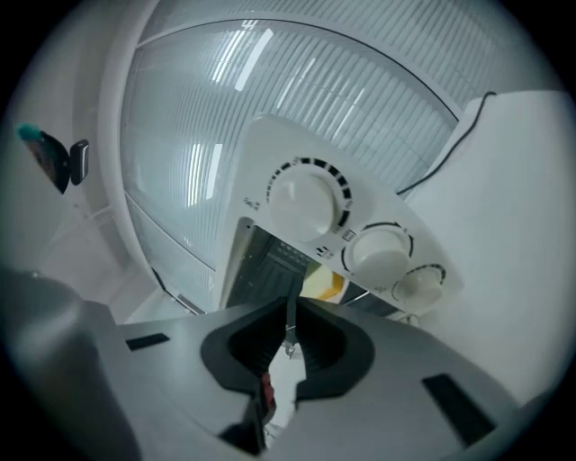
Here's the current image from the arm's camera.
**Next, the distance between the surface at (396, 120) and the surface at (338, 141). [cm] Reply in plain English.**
The actual distance between the surface at (396, 120) and the surface at (338, 141) is close to 16.2cm.

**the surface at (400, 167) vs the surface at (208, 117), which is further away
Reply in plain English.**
Of the pair the surface at (400, 167) and the surface at (208, 117), the one farther out is the surface at (208, 117).

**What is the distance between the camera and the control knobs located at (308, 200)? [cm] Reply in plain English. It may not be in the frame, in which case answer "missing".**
Measured from the camera, the control knobs located at (308, 200) is 6.8cm away.

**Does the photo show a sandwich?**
No.

